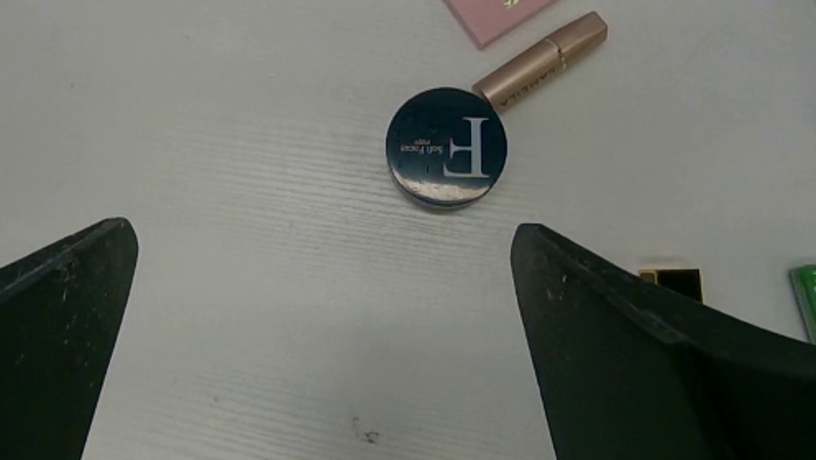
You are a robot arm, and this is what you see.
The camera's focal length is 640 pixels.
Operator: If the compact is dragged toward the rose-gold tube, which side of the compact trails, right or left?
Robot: Left.
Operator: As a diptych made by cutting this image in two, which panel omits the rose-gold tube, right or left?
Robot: Left.
